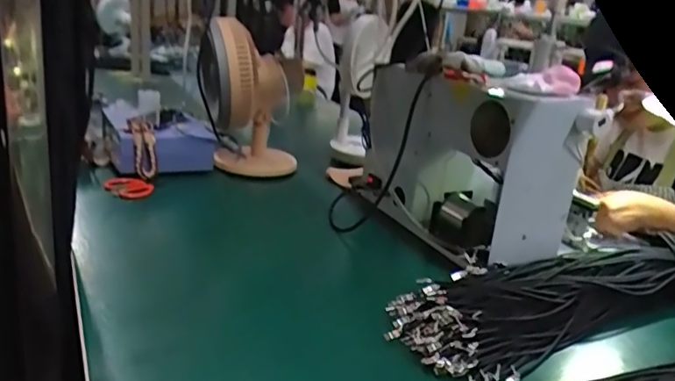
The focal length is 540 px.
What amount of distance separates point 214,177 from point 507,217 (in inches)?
23.86

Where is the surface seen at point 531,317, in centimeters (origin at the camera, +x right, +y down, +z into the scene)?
(24.8, 16.2, 69.3)

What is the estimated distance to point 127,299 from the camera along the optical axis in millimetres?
674

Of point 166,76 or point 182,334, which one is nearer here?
point 182,334

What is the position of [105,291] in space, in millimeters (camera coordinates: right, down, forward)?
(-294, 127, 689)

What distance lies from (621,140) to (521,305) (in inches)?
27.02

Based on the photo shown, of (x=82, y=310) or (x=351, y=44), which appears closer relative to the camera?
(x=82, y=310)

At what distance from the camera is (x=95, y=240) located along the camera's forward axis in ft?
2.604

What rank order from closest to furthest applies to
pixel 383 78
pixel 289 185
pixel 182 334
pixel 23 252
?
pixel 182 334
pixel 23 252
pixel 383 78
pixel 289 185

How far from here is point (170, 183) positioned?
1.056m

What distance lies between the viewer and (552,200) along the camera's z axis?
2.713 ft

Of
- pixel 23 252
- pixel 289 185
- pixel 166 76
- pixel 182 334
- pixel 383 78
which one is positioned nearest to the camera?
pixel 182 334

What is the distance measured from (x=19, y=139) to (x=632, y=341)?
126.0cm

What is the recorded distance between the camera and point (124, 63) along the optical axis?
2.400 m

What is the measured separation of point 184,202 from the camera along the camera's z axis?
3.211 ft

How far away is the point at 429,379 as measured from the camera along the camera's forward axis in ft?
1.939

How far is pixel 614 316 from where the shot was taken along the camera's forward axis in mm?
737

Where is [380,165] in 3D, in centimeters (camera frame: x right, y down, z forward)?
(8.3, -4.9, 106.5)

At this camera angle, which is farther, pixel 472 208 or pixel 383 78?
pixel 383 78

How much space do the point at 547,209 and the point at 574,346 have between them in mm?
221

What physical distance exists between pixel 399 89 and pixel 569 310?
47.6 centimetres

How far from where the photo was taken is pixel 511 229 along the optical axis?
0.820 metres

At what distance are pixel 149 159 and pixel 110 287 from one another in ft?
1.232
